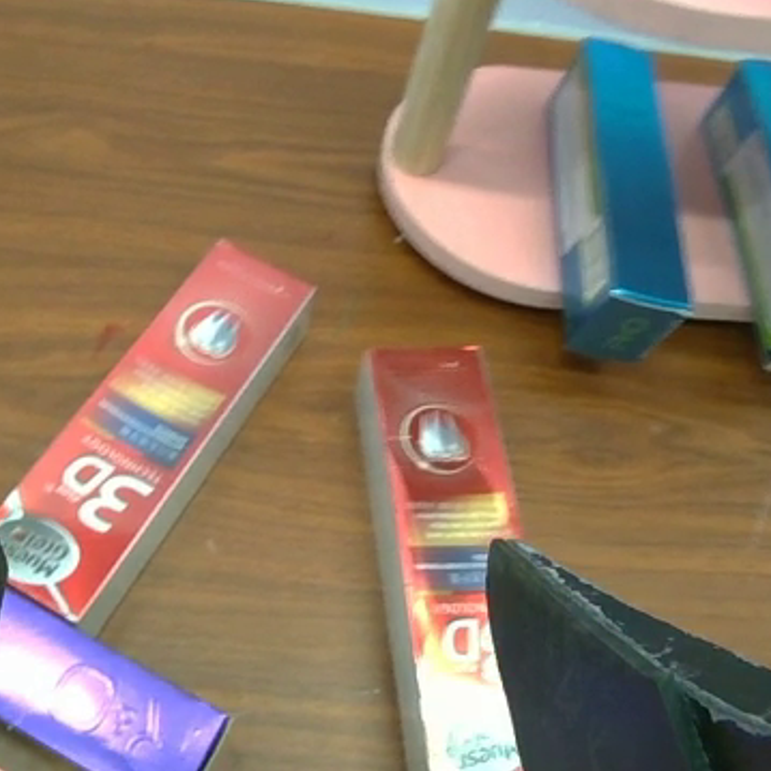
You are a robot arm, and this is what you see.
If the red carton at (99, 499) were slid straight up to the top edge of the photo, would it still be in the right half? no
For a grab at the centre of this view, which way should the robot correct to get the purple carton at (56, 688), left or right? left
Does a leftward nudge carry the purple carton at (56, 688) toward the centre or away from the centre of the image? away from the centre
